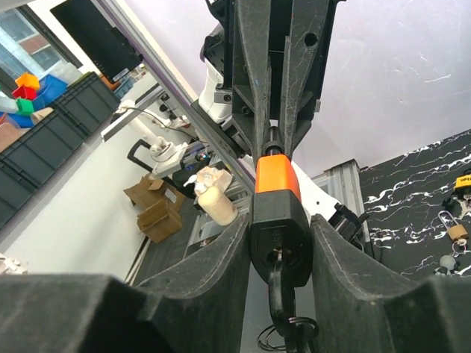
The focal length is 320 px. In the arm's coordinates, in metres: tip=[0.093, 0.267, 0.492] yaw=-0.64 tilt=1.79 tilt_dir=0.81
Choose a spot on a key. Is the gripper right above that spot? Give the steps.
Key: at (281, 286)
Where the gripper would land: below the picture
Gap right in the picture: about 0.010 m
Gap up in the picture: about -0.045 m (measured in the arm's xy plane; from this camera angle, the point appears above the landing spot)
Picture right, in the arm's axes = (cos(yaw), sin(yaw)) = (cos(-0.64), sin(-0.64)) = (0.802, -0.597)
Picture up, in the arm's axes = (-sin(yaw), cos(yaw)) = (0.597, 0.802)
Move = gap right * picture right + gap up * picture up = 0.010 * (0.802, -0.597) + (-0.045) * (0.597, 0.802) = (-0.019, -0.042) m
Goal = tip + move = (0.093, 0.267) + (-0.019, -0.042) = (0.074, 0.225) m
Distance to move = sqrt((-0.019)^2 + (-0.042)^2) = 0.046 m
Lined up (within 0.02 m)? 0.046 >= 0.02, so no
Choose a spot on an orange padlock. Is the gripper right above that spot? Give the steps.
Orange padlock: at (275, 177)
Where the gripper would land: below the picture
Gap right in the picture: about 0.014 m
Gap up in the picture: about -0.002 m
Picture right, in the arm's axes = (cos(yaw), sin(yaw)) = (cos(-0.64), sin(-0.64)) = (0.802, -0.597)
Picture up, in the arm's axes = (-sin(yaw), cos(yaw)) = (0.597, 0.802)
Move = gap right * picture right + gap up * picture up = 0.014 * (0.802, -0.597) + (-0.002) * (0.597, 0.802) = (0.010, -0.010) m
Goal = tip + move = (0.093, 0.267) + (0.010, -0.010) = (0.103, 0.257) m
Distance to move = sqrt(0.010^2 + (-0.010)^2) = 0.014 m
Lined up (within 0.02 m)? 0.014 < 0.02, so yes
